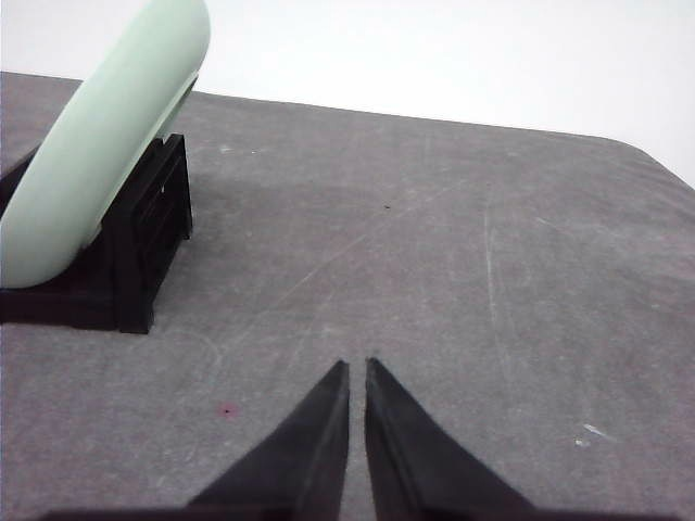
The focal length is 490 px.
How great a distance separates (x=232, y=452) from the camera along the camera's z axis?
9.03 inches

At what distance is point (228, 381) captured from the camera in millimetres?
263

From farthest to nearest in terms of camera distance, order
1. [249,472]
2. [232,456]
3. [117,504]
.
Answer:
[232,456] → [117,504] → [249,472]

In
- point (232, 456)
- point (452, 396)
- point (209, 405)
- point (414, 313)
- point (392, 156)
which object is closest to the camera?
point (232, 456)

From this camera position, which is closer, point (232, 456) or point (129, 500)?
point (129, 500)

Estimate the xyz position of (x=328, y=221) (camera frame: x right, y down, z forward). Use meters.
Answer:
(-0.024, -0.032, 0.418)

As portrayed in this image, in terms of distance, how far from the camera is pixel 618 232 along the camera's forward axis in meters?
0.460

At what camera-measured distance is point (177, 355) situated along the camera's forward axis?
0.275 metres

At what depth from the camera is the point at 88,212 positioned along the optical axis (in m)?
0.221

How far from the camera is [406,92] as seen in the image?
0.679 meters

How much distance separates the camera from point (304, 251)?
377mm

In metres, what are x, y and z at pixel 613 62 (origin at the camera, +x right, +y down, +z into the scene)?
(0.340, -0.261, 0.655)

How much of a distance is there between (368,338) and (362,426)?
2.63 inches

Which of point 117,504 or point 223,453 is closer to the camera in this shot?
point 117,504

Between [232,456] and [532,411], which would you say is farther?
[532,411]

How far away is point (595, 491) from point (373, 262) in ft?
0.668

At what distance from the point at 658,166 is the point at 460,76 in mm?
279

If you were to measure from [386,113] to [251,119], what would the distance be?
0.640 feet

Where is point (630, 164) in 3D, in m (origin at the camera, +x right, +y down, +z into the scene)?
(0.347, -0.120, 0.627)

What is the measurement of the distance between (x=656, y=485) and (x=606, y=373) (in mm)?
73

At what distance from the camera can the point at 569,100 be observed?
0.684 meters

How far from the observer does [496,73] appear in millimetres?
664

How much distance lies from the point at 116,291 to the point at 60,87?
1.608ft
